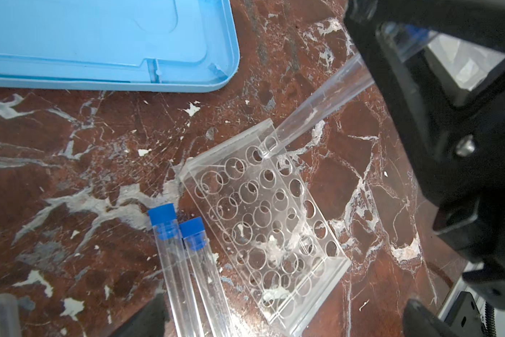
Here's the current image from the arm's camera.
L/R of the blue lid at (87, 24) w.r.t. gripper ... Left.
Aim at the blue lid at (87, 24) image vertical direction ... Up.
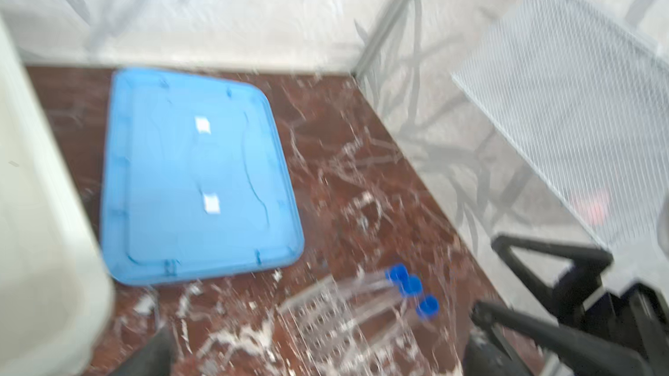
L/R of the blue-capped tubes at (411, 285) w.r.t. gripper ... Right.
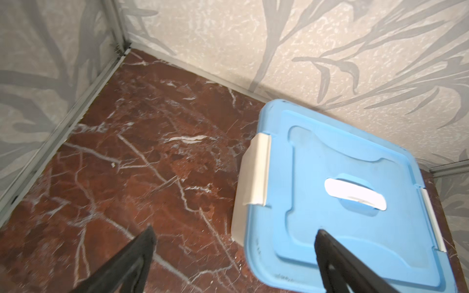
L/R of the white side latch at (256, 172) w.r.t. gripper ... Right.
